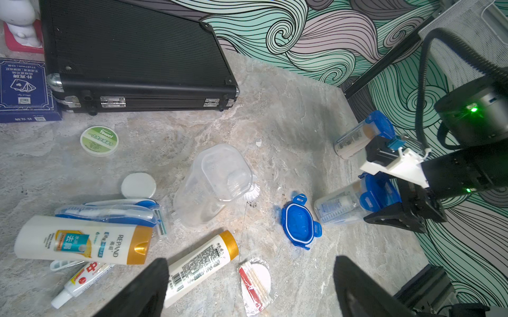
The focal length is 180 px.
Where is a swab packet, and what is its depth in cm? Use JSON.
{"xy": [254, 279], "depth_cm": 30.6}
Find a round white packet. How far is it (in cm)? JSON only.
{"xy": [139, 185], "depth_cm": 27.7}
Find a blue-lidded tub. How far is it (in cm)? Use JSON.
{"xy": [338, 205], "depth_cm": 38.3}
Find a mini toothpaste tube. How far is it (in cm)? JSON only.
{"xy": [82, 279], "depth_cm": 20.6}
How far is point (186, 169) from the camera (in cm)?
32.9
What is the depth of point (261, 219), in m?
0.360
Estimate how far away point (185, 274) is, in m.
0.247
